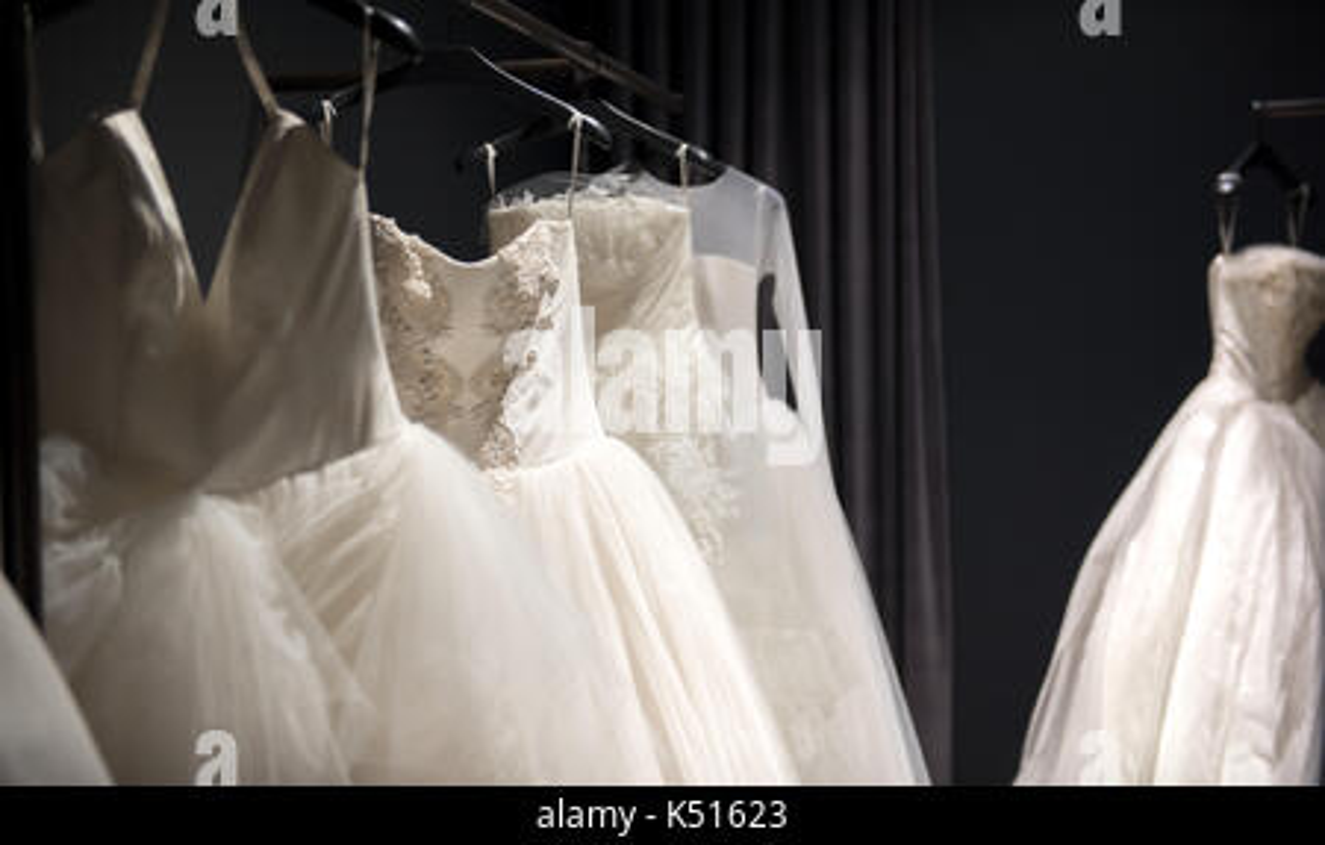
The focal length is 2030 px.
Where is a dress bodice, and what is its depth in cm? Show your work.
Location: (219, 345)
Endpoints: (113, 116), (290, 469)
Size in pixels = √((290 - 113)² + (469 - 116)²) = 395 px
Actual size ≈ 42.0 cm
Depth = focal length × actual size / size in pixels = 2030 × 42.0 / 395 = 215.8 cm
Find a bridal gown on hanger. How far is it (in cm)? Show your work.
Location: (737, 478)
Endpoints: (602, 184), (896, 784)
Size in pixels = √((896 - 602)² + (784 - 184)²) = 668 px
Actual size ≈ 102.2 cm
Depth = focal length × actual size / size in pixels = 2030 × 102.2 / 668 = 310.6 cm
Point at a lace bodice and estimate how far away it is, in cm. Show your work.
Location: (649, 343)
Endpoints: (590, 192), (719, 557)
Size in pixels = √((719 - 590)² + (557 - 192)²) = 387 px
Actual size ≈ 59.7 cm
Depth = focal length × actual size / size in pixels = 2030 × 59.7 / 387 = 313.2 cm
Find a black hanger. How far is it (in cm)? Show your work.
Location: (478, 78)
Endpoints: (334, 95), (610, 133)
Size in pixels = √((610 - 334)² + (133 - 95)²) = 279 px
Actual size ≈ 36.9 cm
Depth = focal length × actual size / size in pixels = 2030 × 36.9 / 279 = 268.5 cm
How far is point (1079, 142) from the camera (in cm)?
271.8
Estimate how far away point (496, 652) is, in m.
2.228
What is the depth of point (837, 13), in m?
3.089
